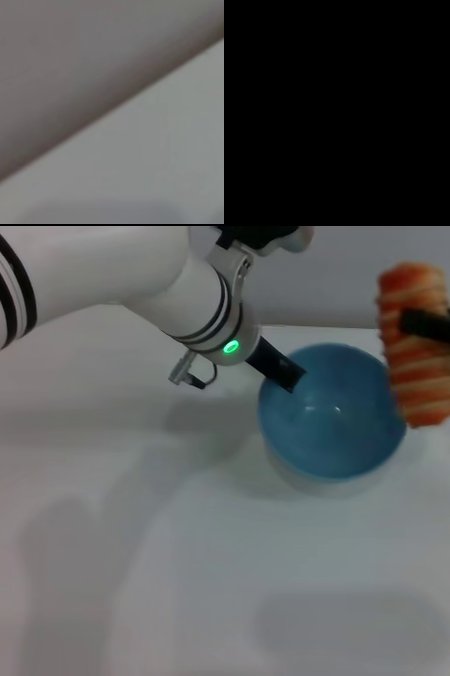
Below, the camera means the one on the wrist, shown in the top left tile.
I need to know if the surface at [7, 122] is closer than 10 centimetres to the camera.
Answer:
No.
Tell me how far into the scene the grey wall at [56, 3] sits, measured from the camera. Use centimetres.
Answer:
It's about 29.4 centimetres away.
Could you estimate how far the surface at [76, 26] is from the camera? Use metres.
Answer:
Estimated at 0.317 metres.
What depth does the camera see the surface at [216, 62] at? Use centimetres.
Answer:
38.9 centimetres or so.
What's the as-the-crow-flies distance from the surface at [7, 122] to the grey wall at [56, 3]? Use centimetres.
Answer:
It's about 9.0 centimetres.
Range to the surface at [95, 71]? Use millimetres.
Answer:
The depth is 362 millimetres.
